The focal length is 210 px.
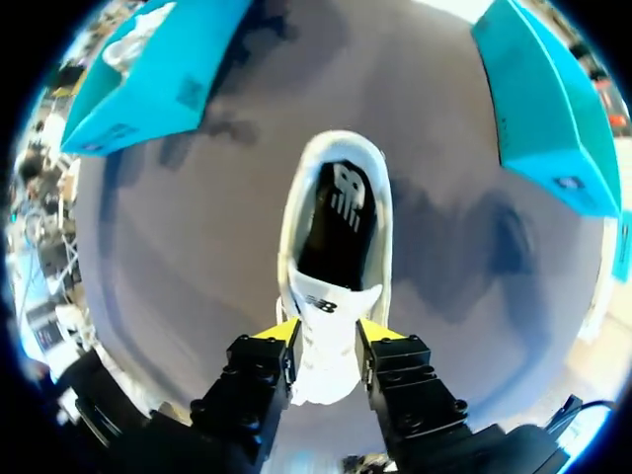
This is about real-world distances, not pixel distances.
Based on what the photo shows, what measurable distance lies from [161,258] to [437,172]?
0.397 meters

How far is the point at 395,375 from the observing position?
0.210 ft

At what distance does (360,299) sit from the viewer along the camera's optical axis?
112mm

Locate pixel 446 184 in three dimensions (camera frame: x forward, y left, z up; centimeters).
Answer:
(20.8, -13.6, 6.8)

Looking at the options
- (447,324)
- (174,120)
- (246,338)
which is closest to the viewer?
(246,338)

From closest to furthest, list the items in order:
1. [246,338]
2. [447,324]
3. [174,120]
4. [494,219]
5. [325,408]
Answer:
[246,338], [174,120], [494,219], [447,324], [325,408]

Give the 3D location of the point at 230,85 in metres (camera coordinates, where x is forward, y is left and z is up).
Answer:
(0.195, 0.133, 0.211)

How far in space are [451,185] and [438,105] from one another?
0.106m

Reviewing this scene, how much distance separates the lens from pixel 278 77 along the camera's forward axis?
19.3cm

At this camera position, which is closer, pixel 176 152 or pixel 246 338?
pixel 246 338

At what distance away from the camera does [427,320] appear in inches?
9.27

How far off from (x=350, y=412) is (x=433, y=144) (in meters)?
0.418

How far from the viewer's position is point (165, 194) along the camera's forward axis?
22.4 centimetres

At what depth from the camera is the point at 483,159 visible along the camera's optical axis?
0.199 meters

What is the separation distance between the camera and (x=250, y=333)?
24.8cm

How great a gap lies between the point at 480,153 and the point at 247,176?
0.958ft

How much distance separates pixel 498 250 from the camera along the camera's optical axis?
0.712ft

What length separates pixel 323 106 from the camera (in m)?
0.200

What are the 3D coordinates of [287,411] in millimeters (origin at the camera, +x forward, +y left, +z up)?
(273, 74, -298)

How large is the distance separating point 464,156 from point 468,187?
0.039 m

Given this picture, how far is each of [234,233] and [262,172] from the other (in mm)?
79

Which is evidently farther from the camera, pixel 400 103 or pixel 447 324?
pixel 447 324

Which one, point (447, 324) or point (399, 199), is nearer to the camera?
point (399, 199)
